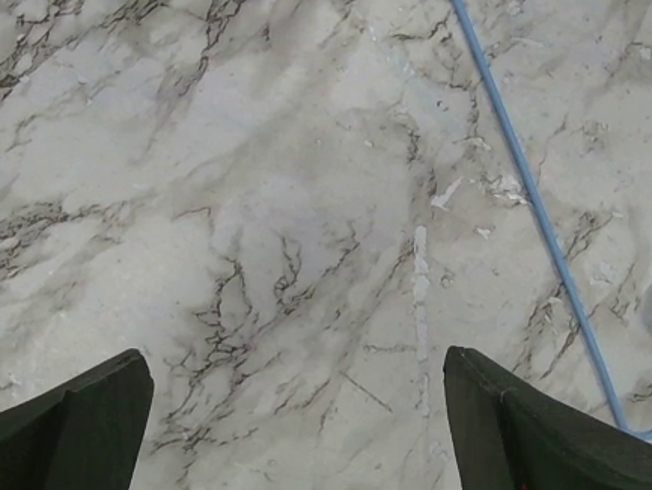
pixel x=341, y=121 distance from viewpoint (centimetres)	28
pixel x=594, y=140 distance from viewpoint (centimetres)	30
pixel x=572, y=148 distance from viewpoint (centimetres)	30
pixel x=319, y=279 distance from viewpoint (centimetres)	27
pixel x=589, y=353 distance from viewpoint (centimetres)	30
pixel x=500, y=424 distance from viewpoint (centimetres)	10
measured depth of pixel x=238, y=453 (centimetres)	26
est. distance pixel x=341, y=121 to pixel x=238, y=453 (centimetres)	16
